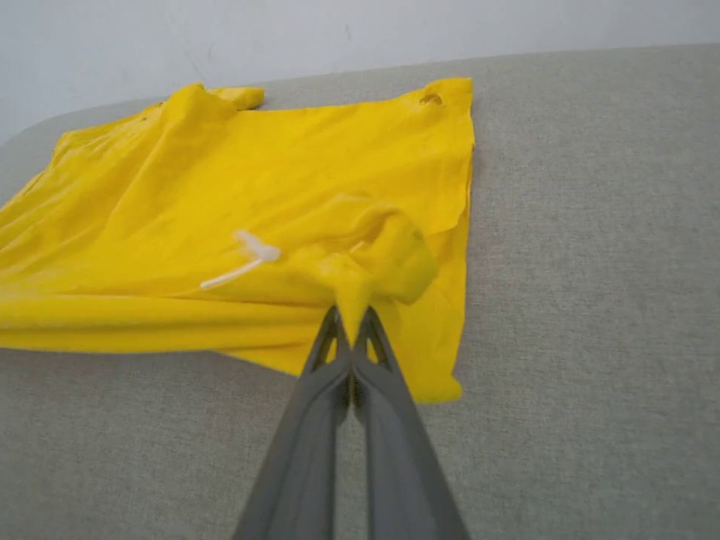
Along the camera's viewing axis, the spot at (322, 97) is 369 millimetres out.
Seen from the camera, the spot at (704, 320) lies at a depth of 165 millimetres.
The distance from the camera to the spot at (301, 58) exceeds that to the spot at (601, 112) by 284 millimetres.
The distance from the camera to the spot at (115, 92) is 659 millimetres.
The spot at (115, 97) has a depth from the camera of 667 millimetres.
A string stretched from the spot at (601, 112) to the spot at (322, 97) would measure 245 millimetres.
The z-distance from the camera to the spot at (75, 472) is 183 millimetres.
